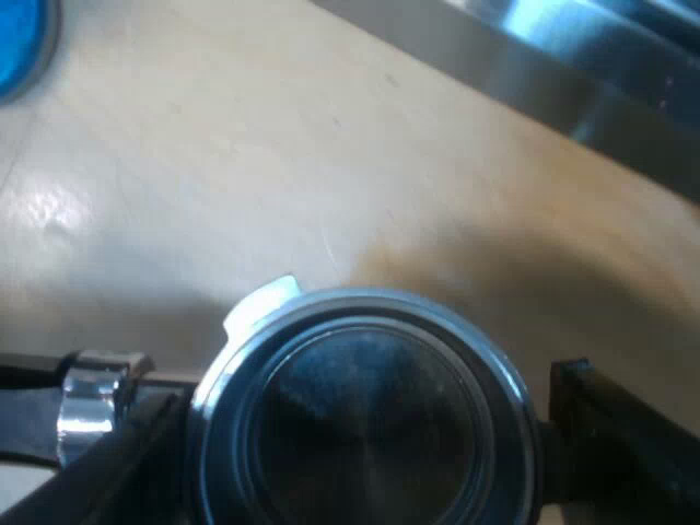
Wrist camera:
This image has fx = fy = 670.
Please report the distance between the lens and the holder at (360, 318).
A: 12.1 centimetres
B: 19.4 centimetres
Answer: A
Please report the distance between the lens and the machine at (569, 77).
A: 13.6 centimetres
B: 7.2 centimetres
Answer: A
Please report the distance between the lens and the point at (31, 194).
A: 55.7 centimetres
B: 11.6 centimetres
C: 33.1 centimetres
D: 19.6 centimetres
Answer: D
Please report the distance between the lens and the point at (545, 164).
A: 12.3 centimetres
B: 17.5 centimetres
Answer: B
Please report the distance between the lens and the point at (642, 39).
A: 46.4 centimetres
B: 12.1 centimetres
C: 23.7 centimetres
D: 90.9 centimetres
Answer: B
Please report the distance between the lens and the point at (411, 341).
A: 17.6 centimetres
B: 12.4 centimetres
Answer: B
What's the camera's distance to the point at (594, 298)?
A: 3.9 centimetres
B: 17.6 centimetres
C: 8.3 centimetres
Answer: B
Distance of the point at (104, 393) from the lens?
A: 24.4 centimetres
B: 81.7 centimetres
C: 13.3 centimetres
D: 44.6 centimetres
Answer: C
